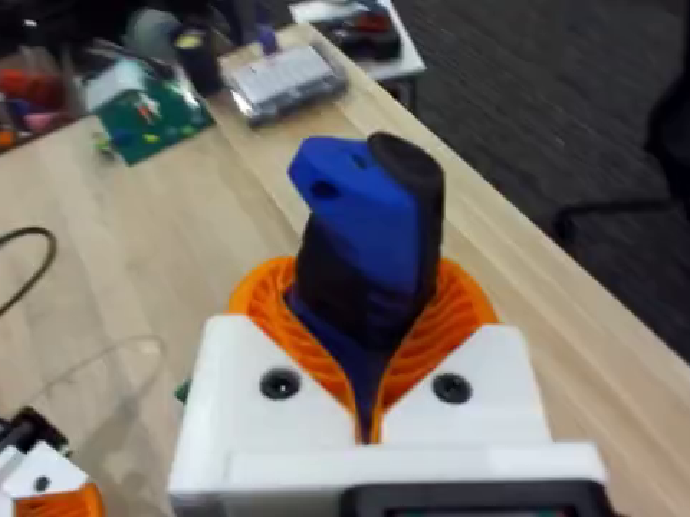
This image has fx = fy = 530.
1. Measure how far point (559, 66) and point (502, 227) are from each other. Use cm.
199.9 cm
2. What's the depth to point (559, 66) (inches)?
93.7 in
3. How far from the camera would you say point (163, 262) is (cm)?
74.0 cm
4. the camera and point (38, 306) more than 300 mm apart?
yes
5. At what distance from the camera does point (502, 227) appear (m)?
0.733 m
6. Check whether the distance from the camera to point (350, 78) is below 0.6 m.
no
